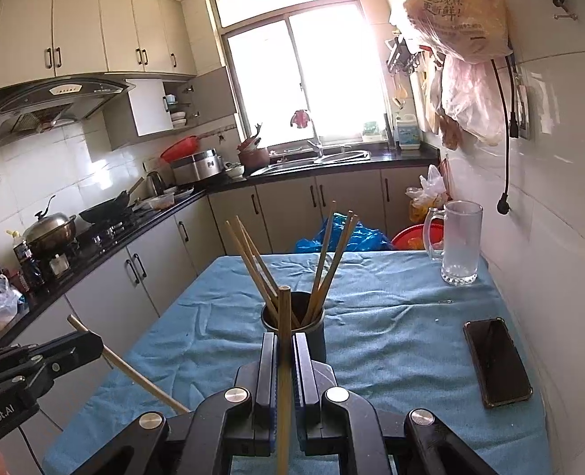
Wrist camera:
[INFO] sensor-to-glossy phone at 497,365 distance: 11 inches
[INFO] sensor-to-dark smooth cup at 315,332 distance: 13 inches
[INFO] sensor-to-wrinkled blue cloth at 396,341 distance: 15 inches
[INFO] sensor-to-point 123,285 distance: 41 inches
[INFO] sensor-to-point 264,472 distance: 9 inches
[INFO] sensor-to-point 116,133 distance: 58 inches
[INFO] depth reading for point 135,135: 57 inches
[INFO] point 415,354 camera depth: 14 inches
